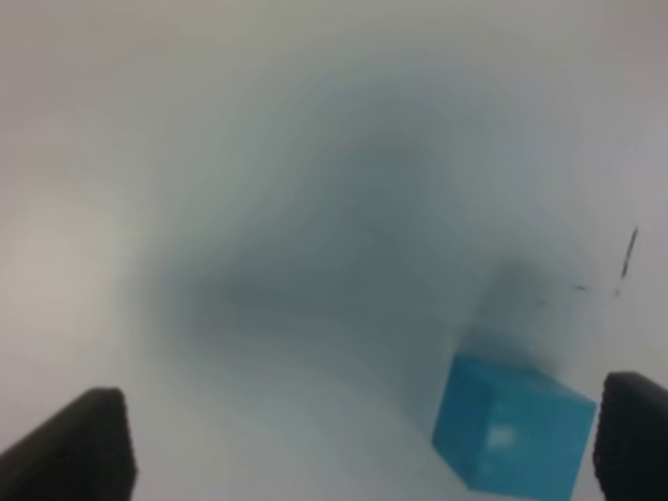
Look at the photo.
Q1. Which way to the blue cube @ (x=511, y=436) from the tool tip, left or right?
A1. From what I can see, right.

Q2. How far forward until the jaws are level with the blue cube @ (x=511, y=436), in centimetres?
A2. I'd say 7.5 cm.

